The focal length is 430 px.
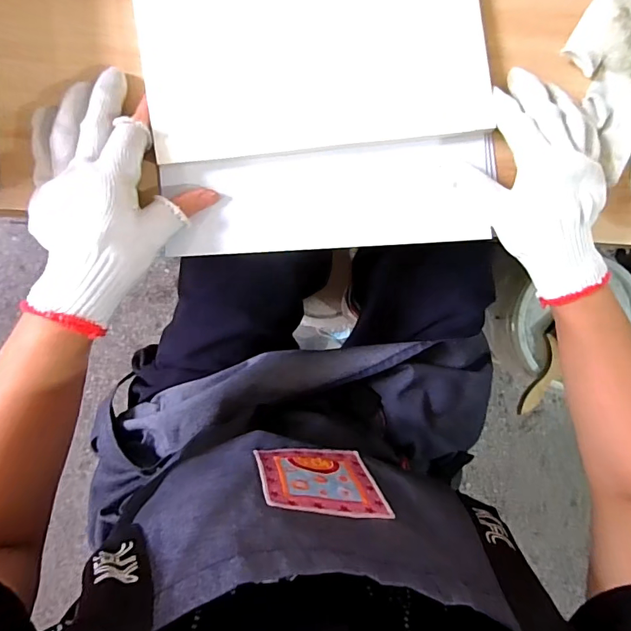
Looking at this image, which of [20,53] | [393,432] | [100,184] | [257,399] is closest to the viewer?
[100,184]

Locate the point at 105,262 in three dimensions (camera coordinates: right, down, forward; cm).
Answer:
(-13.6, -3.6, 29.2)

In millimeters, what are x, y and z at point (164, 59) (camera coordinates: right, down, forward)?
(-113, -194, 321)

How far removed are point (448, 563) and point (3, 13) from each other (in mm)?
486

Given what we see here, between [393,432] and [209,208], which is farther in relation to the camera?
[393,432]

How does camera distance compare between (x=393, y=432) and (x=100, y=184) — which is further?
(x=393, y=432)

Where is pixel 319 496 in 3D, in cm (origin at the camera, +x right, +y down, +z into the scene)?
(0.4, 11.1, 28.0)

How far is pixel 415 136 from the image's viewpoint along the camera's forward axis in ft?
1.144

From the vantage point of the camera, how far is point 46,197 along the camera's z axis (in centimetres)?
29.9

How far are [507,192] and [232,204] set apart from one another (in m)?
0.216

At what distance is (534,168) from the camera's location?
1.026 ft

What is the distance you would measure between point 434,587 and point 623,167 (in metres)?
0.346

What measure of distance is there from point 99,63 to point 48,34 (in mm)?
44

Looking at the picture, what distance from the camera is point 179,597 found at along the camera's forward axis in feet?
0.652

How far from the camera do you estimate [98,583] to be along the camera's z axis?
0.681ft

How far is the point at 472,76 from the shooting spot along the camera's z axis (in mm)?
329

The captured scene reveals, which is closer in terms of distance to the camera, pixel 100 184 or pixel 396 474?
pixel 100 184

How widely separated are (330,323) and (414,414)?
51.7 cm

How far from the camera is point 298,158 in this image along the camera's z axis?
356 millimetres

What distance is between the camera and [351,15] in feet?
1.132

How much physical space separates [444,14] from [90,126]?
28.8cm

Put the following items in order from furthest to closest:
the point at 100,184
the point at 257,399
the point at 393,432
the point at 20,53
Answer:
1. the point at 393,432
2. the point at 257,399
3. the point at 20,53
4. the point at 100,184

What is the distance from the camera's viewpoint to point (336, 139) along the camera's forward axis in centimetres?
36.0
